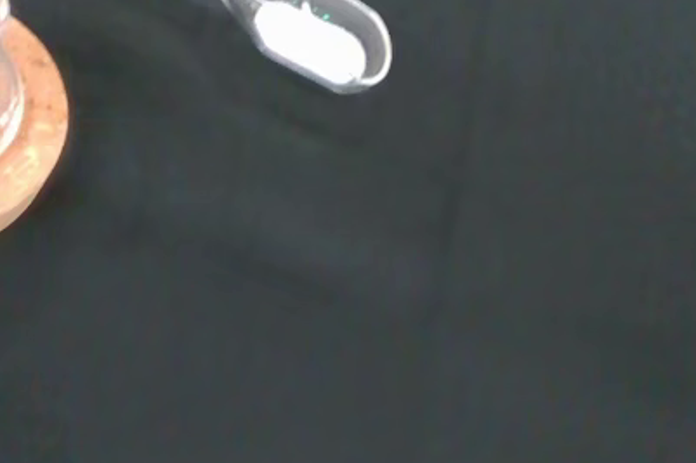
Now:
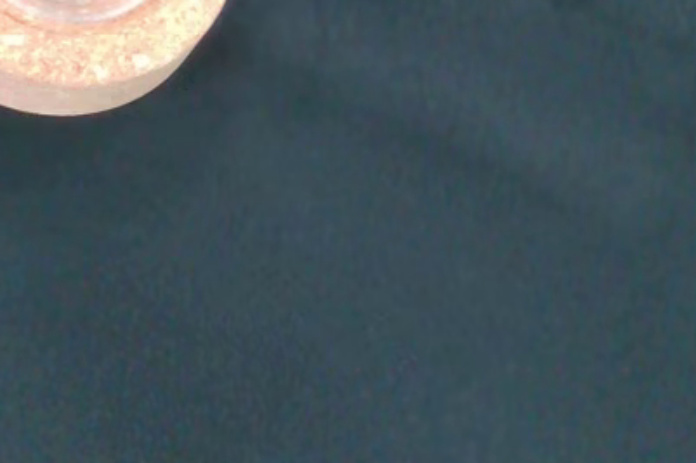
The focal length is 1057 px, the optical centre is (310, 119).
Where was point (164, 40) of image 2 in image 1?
[8, 191]
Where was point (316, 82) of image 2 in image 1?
[140, 216]
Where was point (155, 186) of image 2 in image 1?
[8, 306]
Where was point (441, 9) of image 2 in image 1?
[241, 154]
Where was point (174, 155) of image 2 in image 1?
[24, 280]
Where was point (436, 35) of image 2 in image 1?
[238, 174]
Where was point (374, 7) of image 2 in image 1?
[186, 155]
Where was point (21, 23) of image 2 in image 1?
out of view
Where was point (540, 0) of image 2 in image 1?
[322, 143]
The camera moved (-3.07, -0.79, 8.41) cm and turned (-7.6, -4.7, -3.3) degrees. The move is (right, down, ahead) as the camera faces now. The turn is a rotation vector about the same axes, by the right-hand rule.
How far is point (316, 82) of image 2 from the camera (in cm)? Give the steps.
Same point in image 1: (140, 216)
Lens distortion: small
With the camera's turn undone = (140, 216) rotated by (7.6, 4.7, 3.3) degrees = (227, 68)
Parallax in x = 227 - 316 = -89 px
Pixels from centre = 227 - 310 = -83 px
Depth = (focal length × move right - pixels from centre × move ahead) / parallax = (1057 × (-3.07) - (-83) × 8.41) / (-89) = (-3244.99 - (-698.03)) / (-89) = -2546.96 / (-89) = 28.6 cm
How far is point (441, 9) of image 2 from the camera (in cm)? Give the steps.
Same point in image 1: (241, 154)
Lens distortion: small
With the camera's turn undone = (241, 154) rotated by (7.6, 4.7, 3.3) degrees = (330, 12)
Parallax in x = 330 - 441 = -111 px
Pixels from centre = 330 - 310 = 20 px
Depth = (focal length × move right - pixels from centre × move ahead) / parallax = (1057 × (-3.07) - 20 × 8.41) / (-111) = (-3244.99 - 168.2) / (-111) = -3413.19 / (-111) = 30.7 cm
